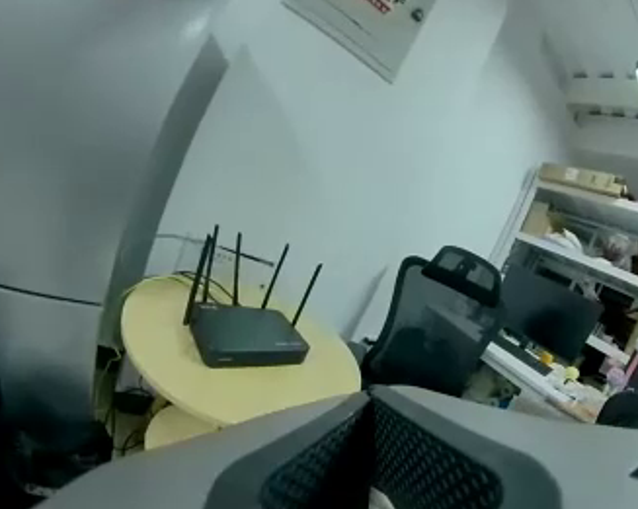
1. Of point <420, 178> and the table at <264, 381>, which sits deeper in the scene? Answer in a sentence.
Of point <420, 178> and the table at <264, 381>, the one with the larger depth is point <420, 178>.
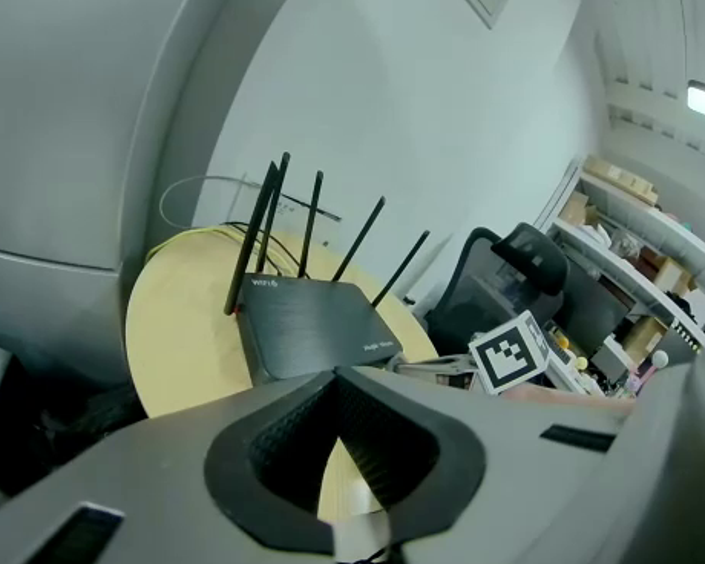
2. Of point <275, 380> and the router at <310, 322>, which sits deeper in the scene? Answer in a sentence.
Of point <275, 380> and the router at <310, 322>, the one with the larger depth is the router at <310, 322>.
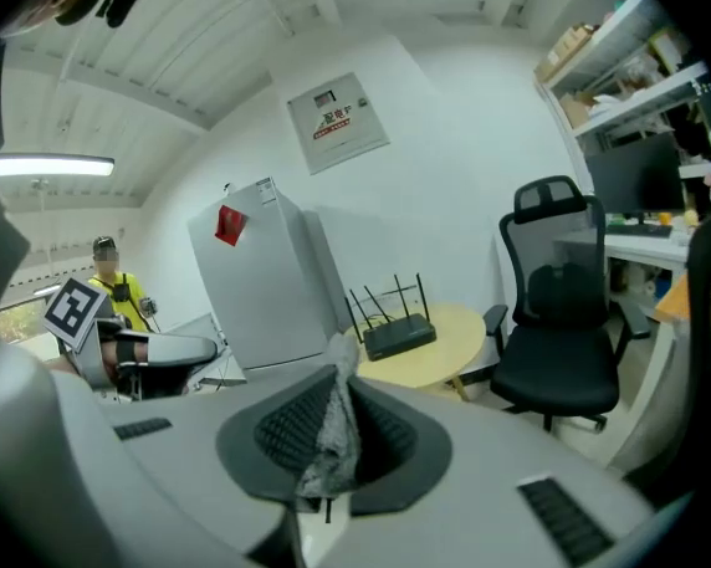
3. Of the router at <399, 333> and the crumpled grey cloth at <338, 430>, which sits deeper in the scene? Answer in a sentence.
Of the router at <399, 333> and the crumpled grey cloth at <338, 430>, the one with the larger depth is the router.
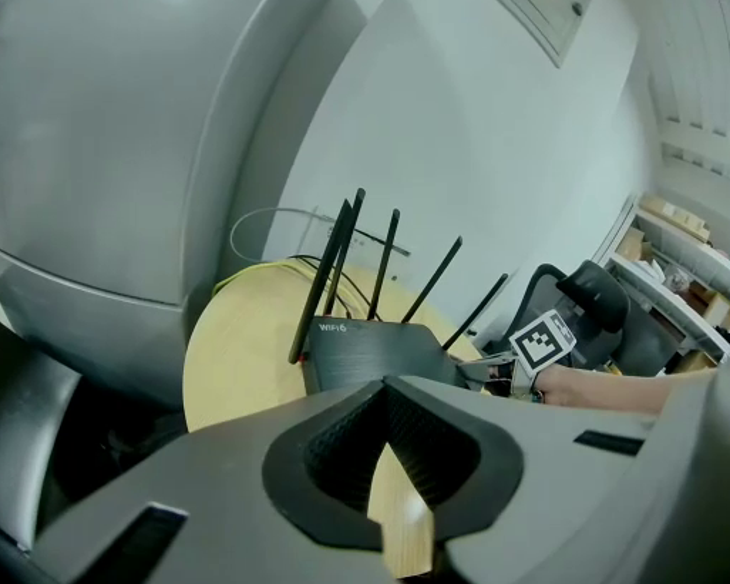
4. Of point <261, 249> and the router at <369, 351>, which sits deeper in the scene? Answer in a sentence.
Of point <261, 249> and the router at <369, 351>, the one with the larger depth is point <261, 249>.
